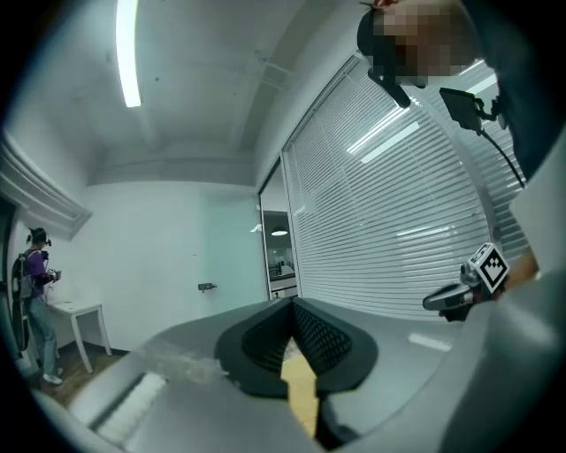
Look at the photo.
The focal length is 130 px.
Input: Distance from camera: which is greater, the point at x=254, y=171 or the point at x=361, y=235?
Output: The farther one is the point at x=254, y=171.
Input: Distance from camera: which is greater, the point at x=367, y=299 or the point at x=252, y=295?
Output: The farther one is the point at x=252, y=295.
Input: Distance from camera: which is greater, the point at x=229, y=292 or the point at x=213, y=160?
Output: The farther one is the point at x=213, y=160.
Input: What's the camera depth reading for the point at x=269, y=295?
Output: Roughly 1.70 m.
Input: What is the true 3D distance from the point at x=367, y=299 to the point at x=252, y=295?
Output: They're about 1.46 m apart.
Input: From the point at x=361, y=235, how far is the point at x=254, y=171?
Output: Best guess: 2.06 m.
